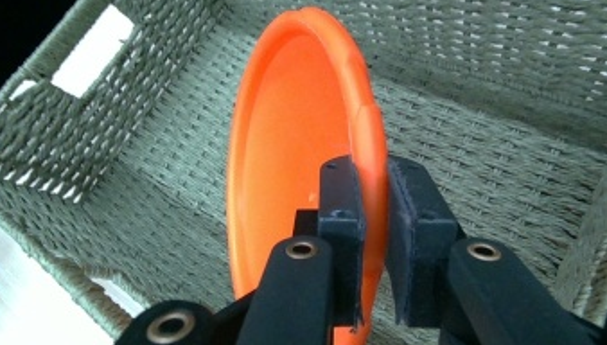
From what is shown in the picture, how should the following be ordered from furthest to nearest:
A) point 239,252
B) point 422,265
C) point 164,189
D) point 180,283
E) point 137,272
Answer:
point 164,189 > point 180,283 > point 137,272 > point 239,252 > point 422,265

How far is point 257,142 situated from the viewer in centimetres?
23.1

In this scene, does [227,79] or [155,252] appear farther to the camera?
[227,79]

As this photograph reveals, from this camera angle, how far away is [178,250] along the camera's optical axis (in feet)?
1.077

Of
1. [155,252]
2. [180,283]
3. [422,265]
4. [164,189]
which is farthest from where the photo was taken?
[164,189]

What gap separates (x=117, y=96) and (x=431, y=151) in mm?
279

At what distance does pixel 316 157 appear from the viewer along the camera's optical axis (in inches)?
7.42

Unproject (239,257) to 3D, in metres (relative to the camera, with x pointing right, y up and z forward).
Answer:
(-0.037, -0.049, 0.232)

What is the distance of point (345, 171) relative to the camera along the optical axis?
0.093m

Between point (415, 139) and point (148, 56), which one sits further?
point (148, 56)

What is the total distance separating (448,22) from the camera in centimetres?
25.0

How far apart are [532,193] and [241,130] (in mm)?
190

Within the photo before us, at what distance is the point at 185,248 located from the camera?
0.327 m

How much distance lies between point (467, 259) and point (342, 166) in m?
0.039

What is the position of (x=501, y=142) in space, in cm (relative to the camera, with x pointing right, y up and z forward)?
(13.8, 2.1, 26.2)

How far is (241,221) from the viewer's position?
0.239 metres

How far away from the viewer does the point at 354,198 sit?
3.18 inches

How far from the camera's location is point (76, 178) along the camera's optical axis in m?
0.366

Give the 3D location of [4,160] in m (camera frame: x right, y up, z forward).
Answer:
(-0.229, 0.009, 0.315)

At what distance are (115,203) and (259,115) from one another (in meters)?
0.214

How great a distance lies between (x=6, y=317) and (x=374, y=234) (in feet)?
1.407

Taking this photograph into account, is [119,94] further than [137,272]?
Yes

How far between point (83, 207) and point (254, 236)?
22.8cm
